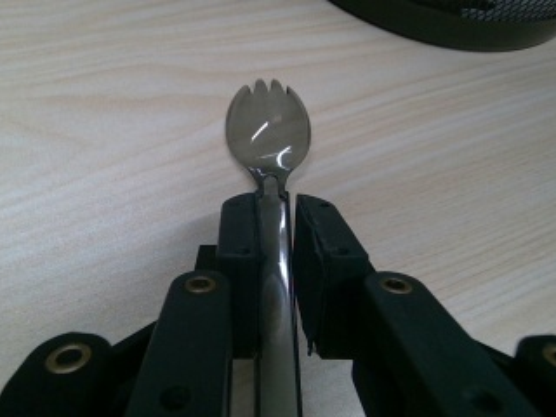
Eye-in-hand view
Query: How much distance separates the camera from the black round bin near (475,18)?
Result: 6.7 inches
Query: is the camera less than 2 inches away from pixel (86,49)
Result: no
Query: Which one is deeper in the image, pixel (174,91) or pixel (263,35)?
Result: pixel (263,35)
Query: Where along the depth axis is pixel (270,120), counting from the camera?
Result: 4.8 inches
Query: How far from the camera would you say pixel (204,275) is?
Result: 2.9 inches
